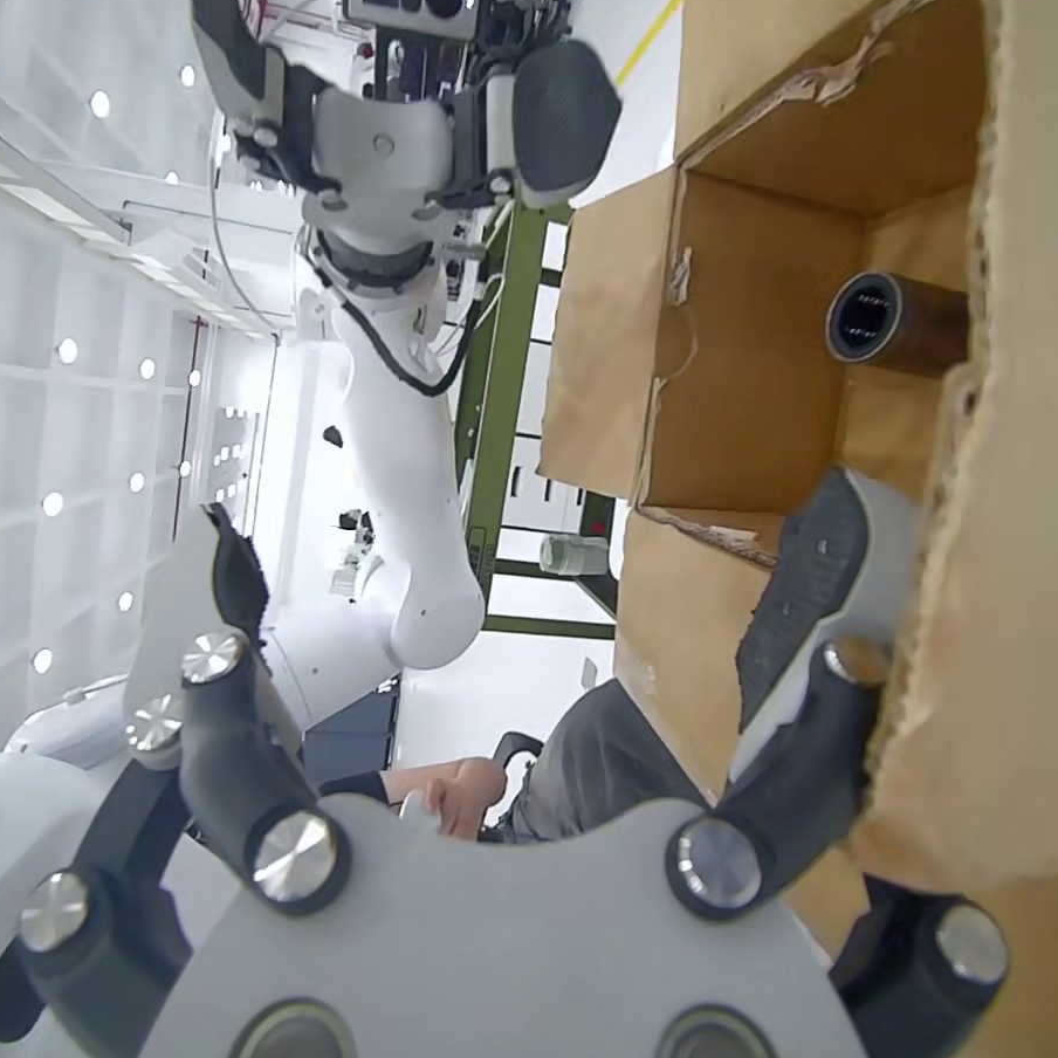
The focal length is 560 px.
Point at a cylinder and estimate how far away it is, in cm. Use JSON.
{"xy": [884, 318], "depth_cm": 31.9}
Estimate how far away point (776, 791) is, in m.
0.061
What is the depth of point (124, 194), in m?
4.591
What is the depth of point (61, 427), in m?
4.739
